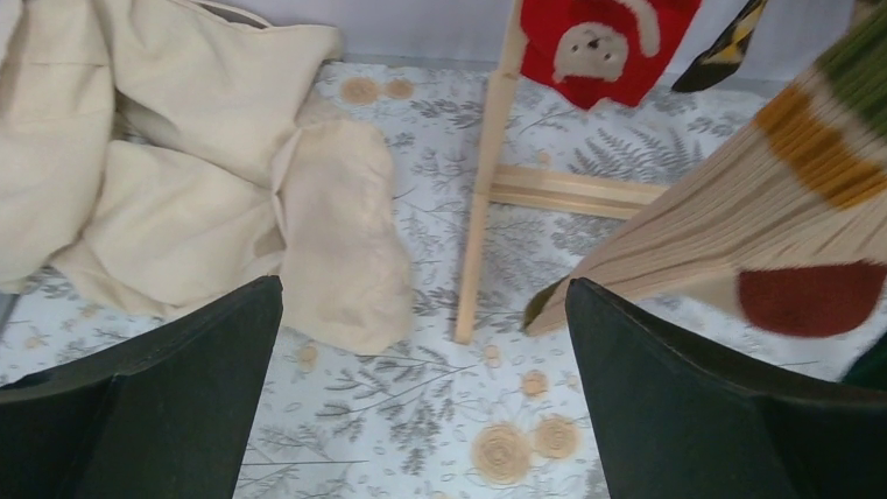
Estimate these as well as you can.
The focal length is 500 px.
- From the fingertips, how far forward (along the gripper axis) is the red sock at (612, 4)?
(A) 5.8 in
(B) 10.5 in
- (A)
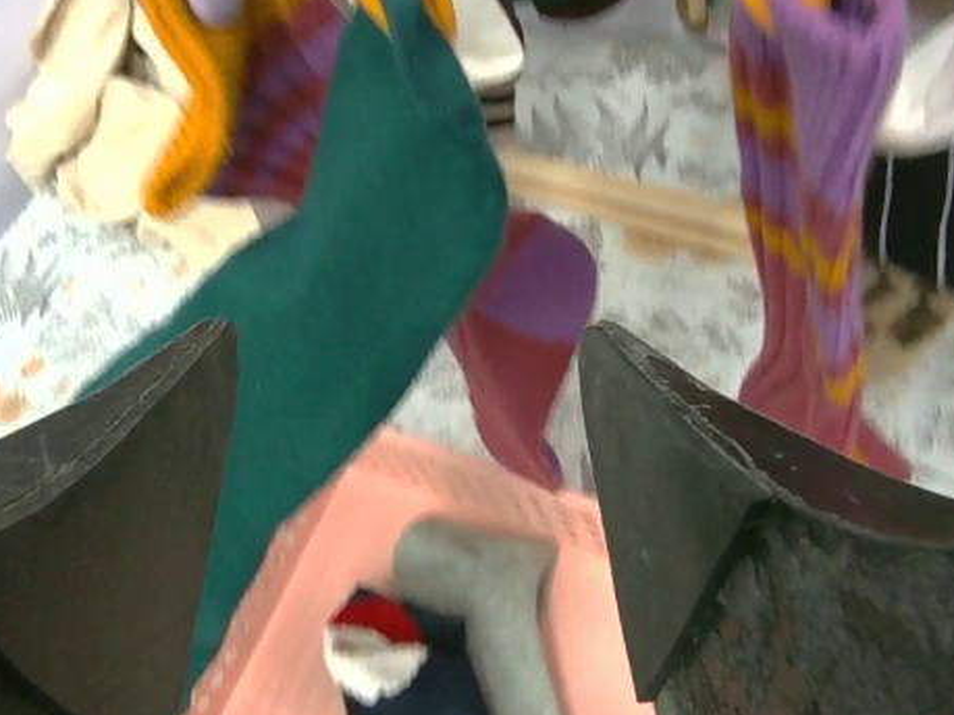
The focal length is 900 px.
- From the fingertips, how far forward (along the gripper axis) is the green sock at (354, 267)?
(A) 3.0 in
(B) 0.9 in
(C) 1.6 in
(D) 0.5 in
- (C)
